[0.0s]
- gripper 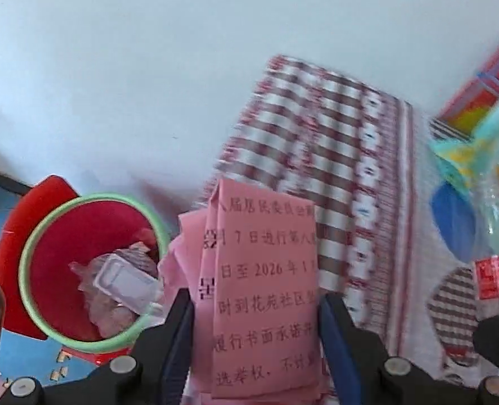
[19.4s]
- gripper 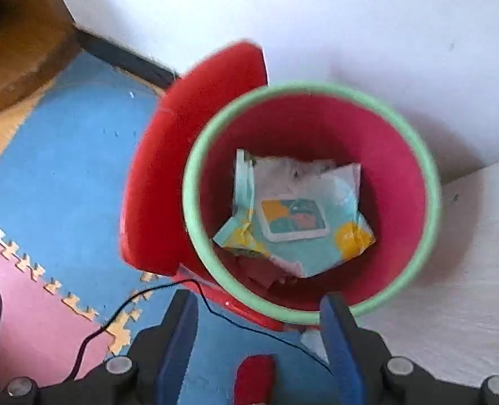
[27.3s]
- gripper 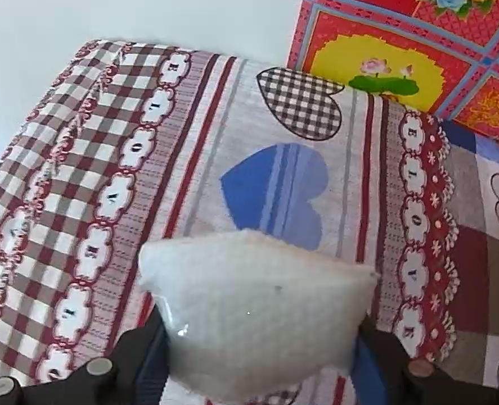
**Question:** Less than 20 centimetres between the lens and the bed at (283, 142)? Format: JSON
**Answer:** {"estimate": false}

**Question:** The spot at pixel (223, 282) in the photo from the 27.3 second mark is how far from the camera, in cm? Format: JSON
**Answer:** {"estimate_cm": 9.5}

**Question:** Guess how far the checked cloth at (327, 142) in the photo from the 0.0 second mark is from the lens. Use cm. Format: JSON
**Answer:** {"estimate_cm": 28.4}

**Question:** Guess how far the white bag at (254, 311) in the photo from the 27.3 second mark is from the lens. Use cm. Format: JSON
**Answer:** {"estimate_cm": 9.1}

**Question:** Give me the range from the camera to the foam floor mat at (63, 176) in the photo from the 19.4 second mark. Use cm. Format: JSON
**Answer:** {"estimate_cm": 77.4}

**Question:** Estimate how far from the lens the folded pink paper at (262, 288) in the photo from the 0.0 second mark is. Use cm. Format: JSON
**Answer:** {"estimate_cm": 10.8}

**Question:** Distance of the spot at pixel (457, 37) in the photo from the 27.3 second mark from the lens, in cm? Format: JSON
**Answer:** {"estimate_cm": 19.9}

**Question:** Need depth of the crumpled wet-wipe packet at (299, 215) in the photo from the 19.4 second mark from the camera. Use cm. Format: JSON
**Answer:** {"estimate_cm": 40.3}

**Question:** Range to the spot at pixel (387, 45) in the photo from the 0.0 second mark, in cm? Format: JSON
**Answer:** {"estimate_cm": 29.3}

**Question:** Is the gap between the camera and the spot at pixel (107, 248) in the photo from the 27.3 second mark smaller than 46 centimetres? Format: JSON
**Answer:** {"estimate": true}

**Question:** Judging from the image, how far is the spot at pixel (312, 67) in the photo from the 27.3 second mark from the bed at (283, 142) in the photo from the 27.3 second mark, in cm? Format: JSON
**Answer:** {"estimate_cm": 8.2}

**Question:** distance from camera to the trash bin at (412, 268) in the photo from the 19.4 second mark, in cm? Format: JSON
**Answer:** {"estimate_cm": 29.7}

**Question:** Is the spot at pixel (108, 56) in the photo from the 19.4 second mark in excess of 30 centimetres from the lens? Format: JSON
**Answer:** {"estimate": true}

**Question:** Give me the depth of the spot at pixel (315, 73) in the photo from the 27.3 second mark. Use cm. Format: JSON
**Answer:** {"estimate_cm": 27.6}

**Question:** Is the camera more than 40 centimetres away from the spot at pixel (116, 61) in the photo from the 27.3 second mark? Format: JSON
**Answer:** {"estimate": false}

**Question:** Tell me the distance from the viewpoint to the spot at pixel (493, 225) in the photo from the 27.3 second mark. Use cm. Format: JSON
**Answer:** {"estimate_cm": 23.0}

